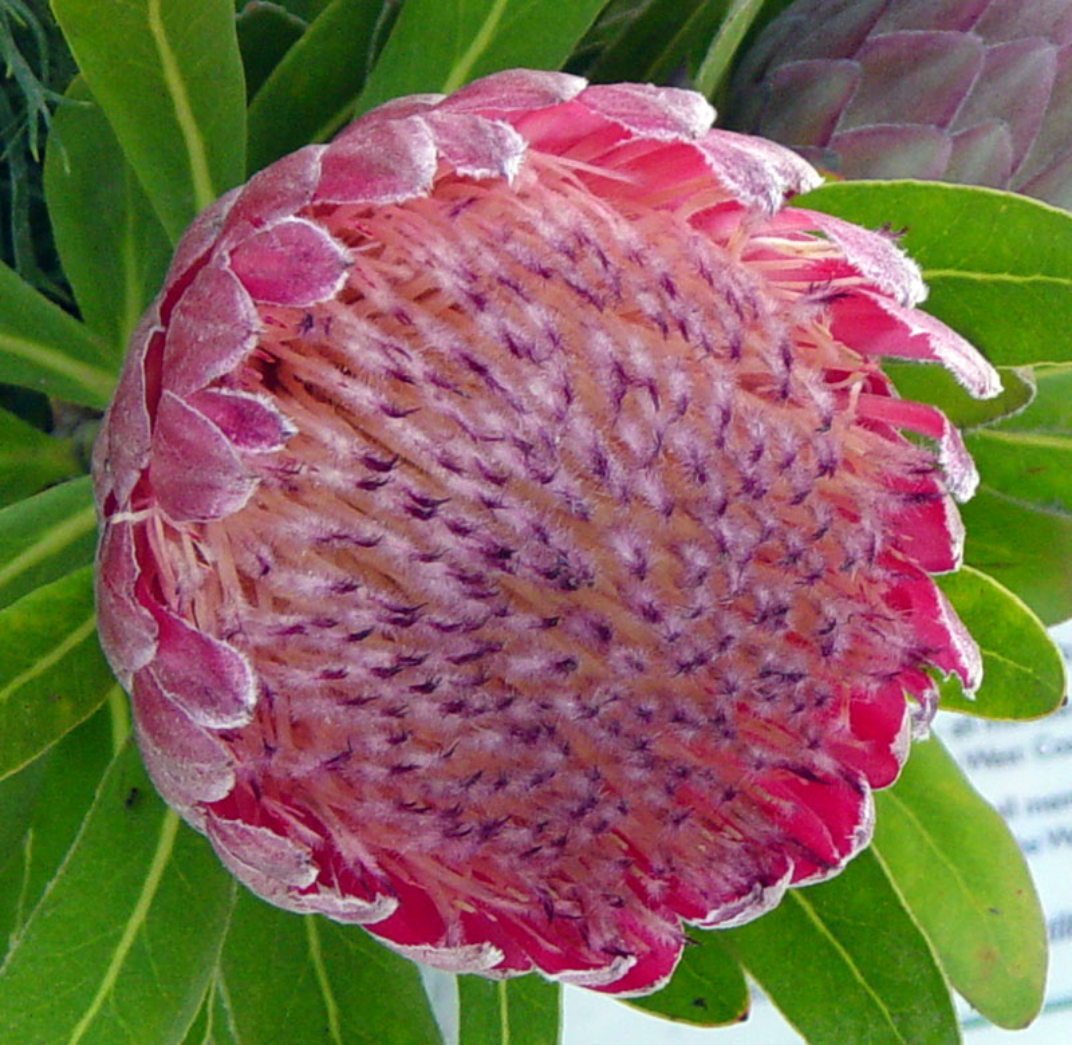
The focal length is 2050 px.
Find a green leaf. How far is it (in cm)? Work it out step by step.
Location: (964, 884)
Edges: (913, 745), (1025, 1024)
Size in the image = √((1025 − 913)² + (1024 − 745)²) = 301 px
Actual size ≈ 3.7 cm
Depth = focal length × actual size / size in the image = 2050 × 3.7 / 301 = 25.2 cm
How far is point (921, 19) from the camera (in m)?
0.236
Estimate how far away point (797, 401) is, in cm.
20.7
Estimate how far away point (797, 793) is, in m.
0.216
